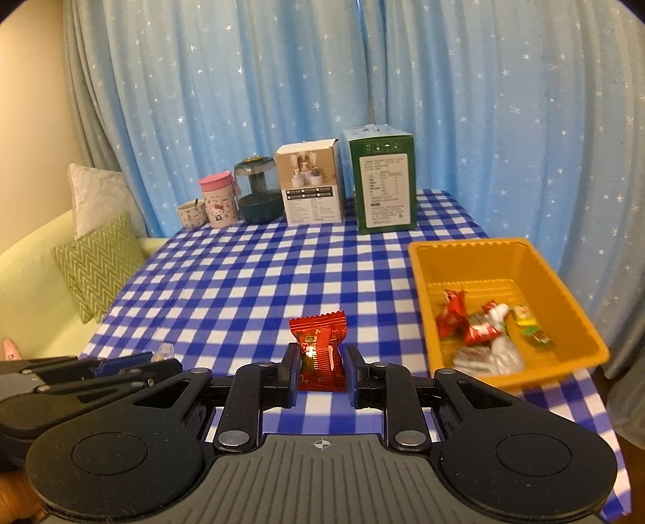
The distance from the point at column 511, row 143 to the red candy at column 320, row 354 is 871mm.
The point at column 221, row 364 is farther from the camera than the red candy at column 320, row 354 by 247mm.
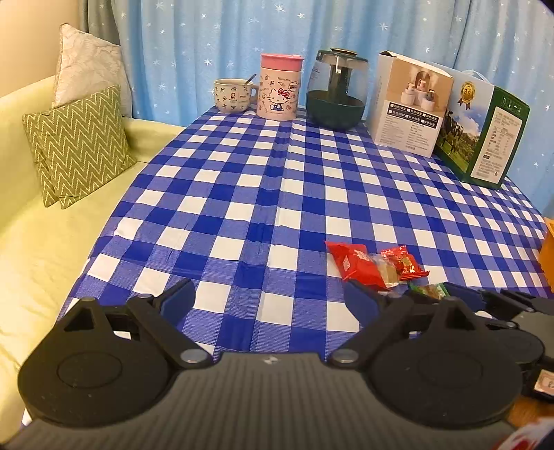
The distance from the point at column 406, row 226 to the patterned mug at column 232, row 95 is 411mm.
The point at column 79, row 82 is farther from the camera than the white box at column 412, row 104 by 288mm.
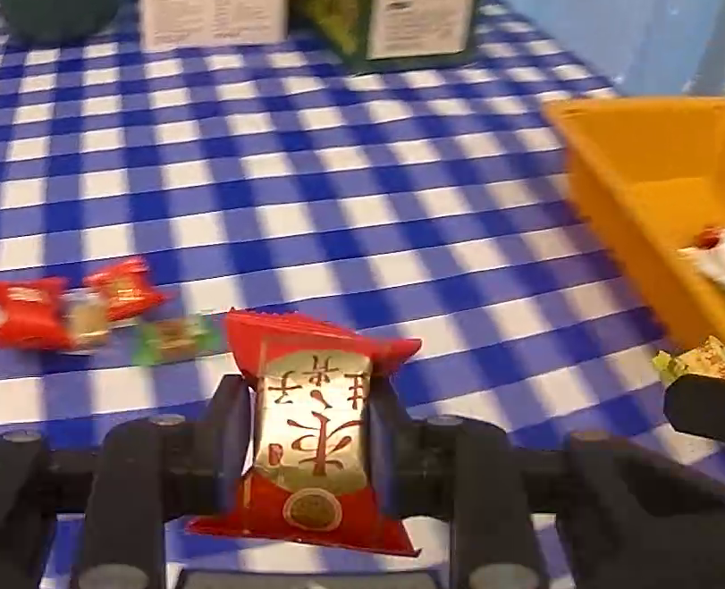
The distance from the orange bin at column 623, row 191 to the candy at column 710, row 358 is 190mm.
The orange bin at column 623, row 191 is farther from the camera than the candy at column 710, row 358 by 167mm.
